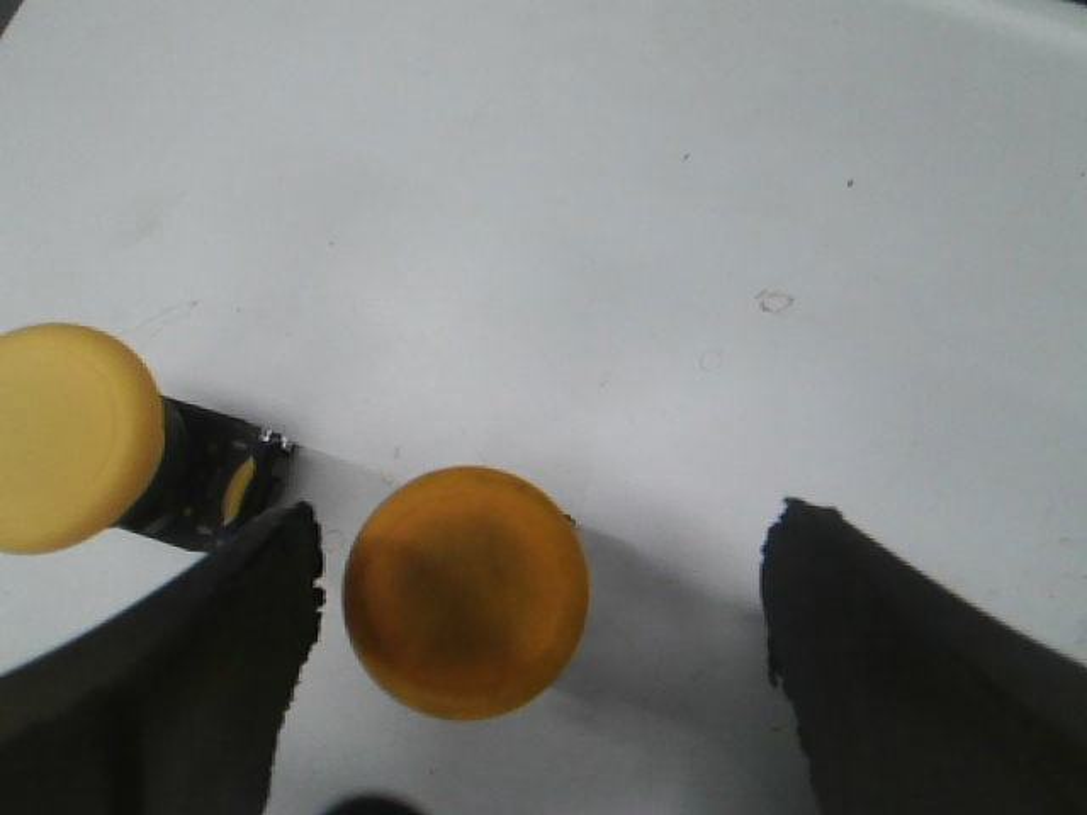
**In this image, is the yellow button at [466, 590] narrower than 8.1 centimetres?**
yes

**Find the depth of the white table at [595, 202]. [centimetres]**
22.9 centimetres

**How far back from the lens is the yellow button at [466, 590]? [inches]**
5.1 inches

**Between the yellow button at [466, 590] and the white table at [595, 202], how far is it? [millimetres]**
130 millimetres

